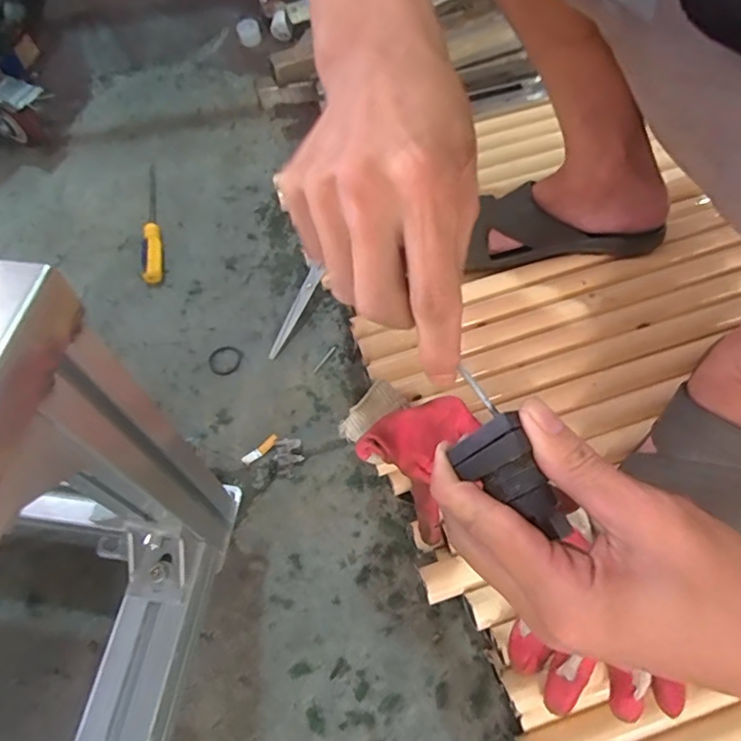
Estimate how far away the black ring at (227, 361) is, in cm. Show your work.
Edge pixels: (207, 360), (242, 360)
Physical span ≈ 3.7 cm
Span in the image = 242 − 207 = 35 px
Focal length ≈ 540 px
Depth = focal length × physical span / span in the image = 540 × 3.7 / 35 = 57.1 cm
